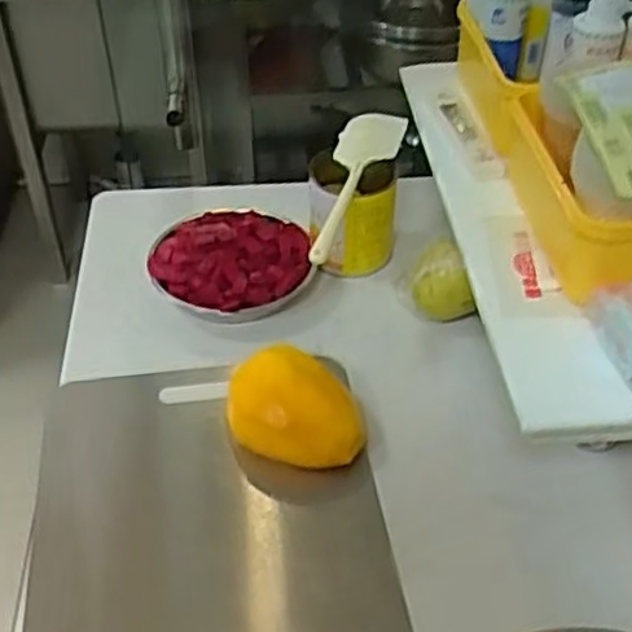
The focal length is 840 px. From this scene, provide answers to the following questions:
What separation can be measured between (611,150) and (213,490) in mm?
435

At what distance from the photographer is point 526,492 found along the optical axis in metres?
0.74

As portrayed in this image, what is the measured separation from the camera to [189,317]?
887 mm

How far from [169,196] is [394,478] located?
52.0 cm

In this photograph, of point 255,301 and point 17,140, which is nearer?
point 255,301

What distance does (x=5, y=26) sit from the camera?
6.599ft

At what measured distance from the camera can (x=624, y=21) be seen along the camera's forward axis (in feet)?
2.67

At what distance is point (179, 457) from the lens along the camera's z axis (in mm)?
766

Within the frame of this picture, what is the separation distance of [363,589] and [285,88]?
1.69m

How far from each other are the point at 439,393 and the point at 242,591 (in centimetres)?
29.5

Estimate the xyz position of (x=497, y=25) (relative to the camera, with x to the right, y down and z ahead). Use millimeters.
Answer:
(194, -309, 889)

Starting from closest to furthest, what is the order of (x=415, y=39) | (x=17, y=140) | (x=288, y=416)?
(x=288, y=416) < (x=415, y=39) < (x=17, y=140)

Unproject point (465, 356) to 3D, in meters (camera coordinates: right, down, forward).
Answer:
(0.156, 0.042, 0.867)

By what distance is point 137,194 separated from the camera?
109.2 centimetres

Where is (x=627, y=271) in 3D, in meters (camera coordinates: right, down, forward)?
(0.249, -0.036, 0.666)

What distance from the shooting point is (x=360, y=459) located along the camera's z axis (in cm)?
75.8

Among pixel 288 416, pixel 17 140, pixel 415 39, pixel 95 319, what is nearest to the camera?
pixel 288 416

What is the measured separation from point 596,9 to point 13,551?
1546mm

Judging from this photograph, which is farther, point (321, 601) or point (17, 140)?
point (17, 140)

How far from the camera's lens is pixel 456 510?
0.73 metres

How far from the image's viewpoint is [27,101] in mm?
2243

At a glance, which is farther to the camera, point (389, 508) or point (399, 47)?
point (399, 47)

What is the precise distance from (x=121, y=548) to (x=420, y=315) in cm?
38.7
